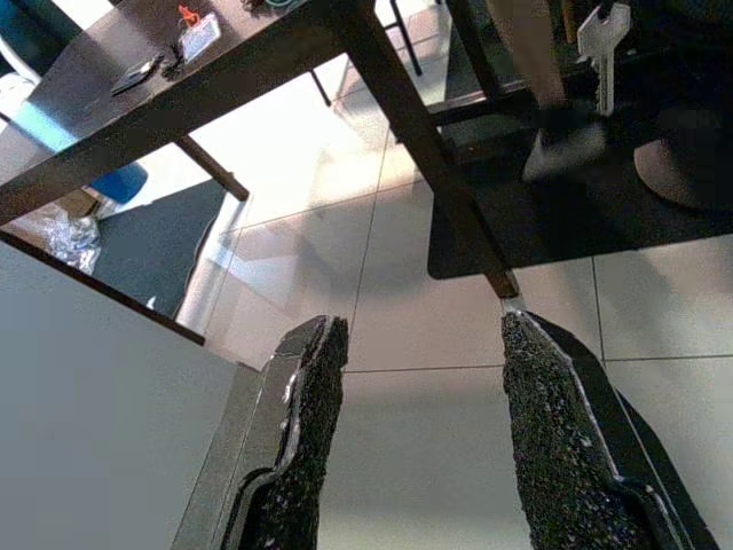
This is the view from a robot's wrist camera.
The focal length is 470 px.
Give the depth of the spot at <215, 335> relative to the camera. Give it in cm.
133.8 centimetres
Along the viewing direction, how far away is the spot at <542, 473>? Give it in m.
0.080 metres
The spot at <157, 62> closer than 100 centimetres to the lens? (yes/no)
yes
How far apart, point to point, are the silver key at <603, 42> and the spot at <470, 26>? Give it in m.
0.341 metres
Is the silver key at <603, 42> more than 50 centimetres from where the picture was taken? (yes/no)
yes
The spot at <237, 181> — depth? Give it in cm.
167.8 centimetres
